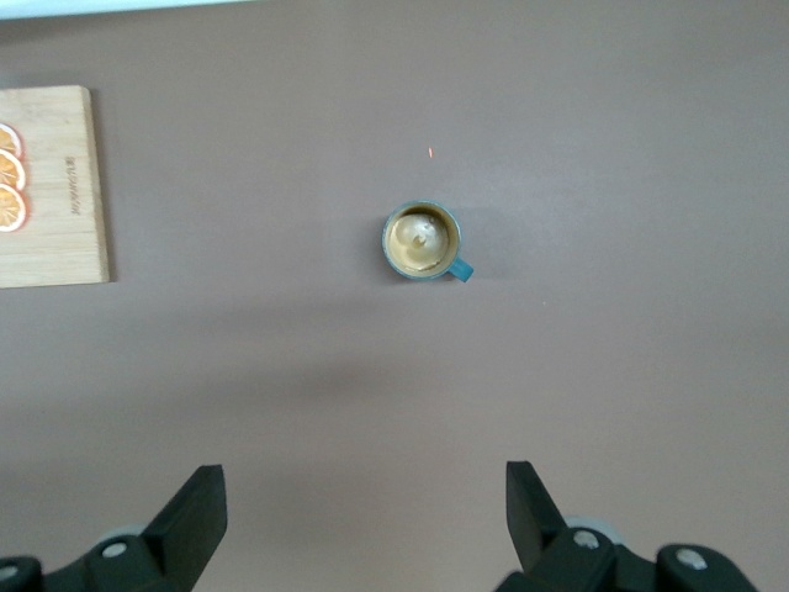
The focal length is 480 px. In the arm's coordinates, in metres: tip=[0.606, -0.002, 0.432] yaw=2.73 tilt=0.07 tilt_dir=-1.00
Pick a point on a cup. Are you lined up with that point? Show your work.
Cup: at (421, 239)
Spot straight below the gripper: (404, 318)
Error right in the picture ~ 0.022 m
Error up in the picture ~ 0.096 m
Picture right, in the arm's axes = (cos(yaw), sin(yaw)) = (cos(2.73), sin(2.73)) = (-0.916, 0.400)
Picture up, in the arm's axes = (-sin(yaw), cos(yaw)) = (-0.400, -0.916)
Move = error right * picture right + error up * picture up = 0.022 * (-0.916, 0.400) + 0.096 * (-0.400, -0.916) = (-0.059, -0.079) m
New position = tip + move = (0.606, -0.002) + (-0.059, -0.079) = (0.547, -0.081) m
Distance to move = sqrt((-0.059)**2 + (-0.079)**2) = 0.099 m
Lined up (within 0.02 m)? 0.099 >= 0.02, so no
